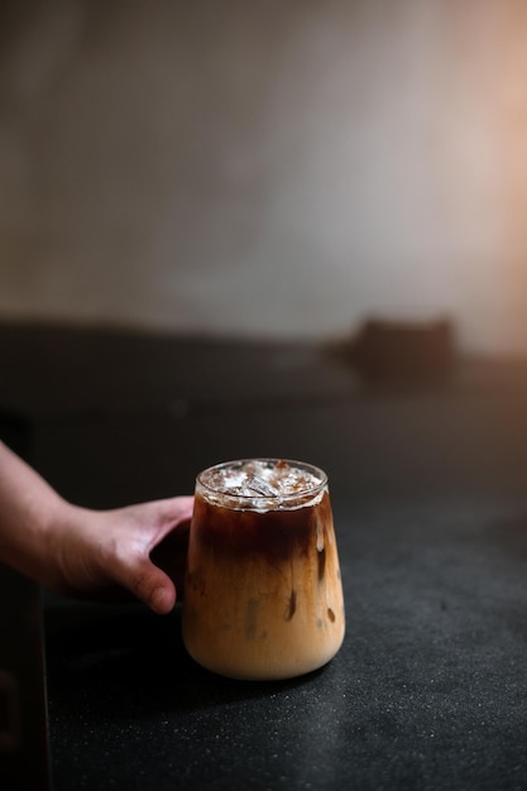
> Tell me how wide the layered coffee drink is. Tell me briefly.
It's about 7.7 centimetres across.
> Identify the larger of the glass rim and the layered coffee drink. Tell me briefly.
Probably the layered coffee drink.
